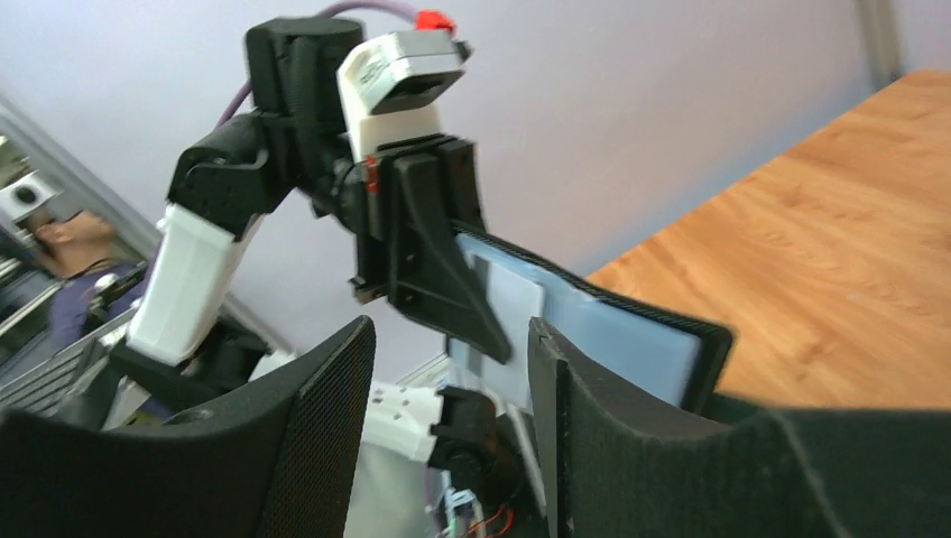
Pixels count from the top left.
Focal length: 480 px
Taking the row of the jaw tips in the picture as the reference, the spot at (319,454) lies below it.
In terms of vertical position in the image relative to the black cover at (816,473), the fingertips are further up.
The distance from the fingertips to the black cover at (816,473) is 12.1 centimetres.
